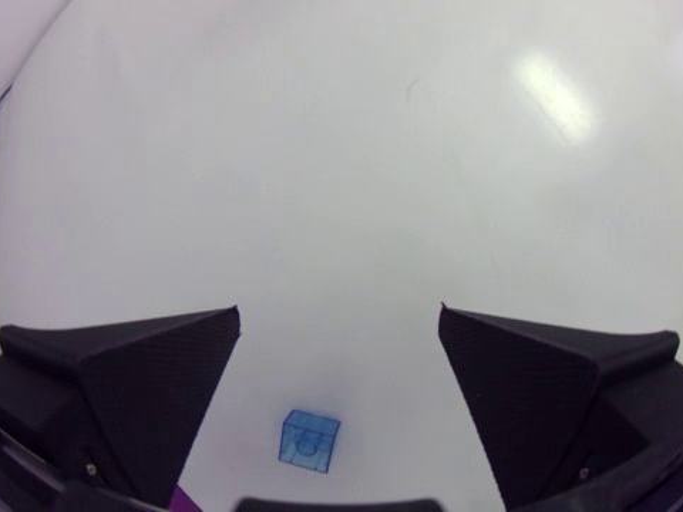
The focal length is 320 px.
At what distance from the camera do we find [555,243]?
161 millimetres

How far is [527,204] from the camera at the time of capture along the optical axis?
0.164m

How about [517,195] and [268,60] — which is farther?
[268,60]

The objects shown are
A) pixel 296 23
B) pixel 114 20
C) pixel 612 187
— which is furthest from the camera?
pixel 114 20

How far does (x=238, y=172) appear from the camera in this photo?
0.642 feet

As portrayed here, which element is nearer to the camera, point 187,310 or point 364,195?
point 364,195

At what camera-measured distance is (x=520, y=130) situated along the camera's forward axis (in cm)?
16.4

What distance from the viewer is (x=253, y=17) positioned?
0.637 ft

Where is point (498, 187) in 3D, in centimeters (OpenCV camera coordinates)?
(9.1, -3.9, 16.8)

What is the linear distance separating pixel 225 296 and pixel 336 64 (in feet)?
0.550

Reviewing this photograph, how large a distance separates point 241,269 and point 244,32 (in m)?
0.180

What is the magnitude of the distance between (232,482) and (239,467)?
23 mm

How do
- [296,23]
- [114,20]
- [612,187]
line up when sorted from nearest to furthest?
[612,187], [296,23], [114,20]

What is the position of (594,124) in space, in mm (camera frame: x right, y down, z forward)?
(170, -84, 153)

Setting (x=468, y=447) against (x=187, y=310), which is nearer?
(x=468, y=447)

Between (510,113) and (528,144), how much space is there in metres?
0.023

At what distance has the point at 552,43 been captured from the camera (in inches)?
6.10

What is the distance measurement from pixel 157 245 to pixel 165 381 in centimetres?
17.6

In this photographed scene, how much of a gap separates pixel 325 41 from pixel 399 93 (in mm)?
66

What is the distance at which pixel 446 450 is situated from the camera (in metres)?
0.174

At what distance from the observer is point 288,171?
19.0cm

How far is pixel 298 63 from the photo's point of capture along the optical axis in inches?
7.40

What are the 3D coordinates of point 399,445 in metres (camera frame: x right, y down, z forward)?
(0.037, 0.122, 0.179)
